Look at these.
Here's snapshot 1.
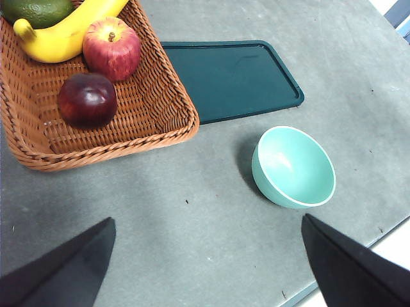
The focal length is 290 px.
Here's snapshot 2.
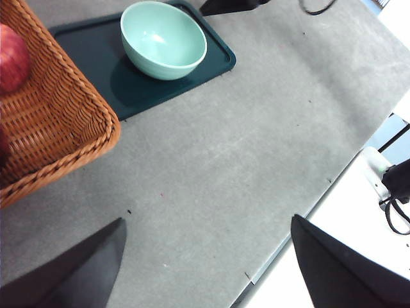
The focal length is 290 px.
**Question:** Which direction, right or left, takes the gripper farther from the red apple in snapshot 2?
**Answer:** right

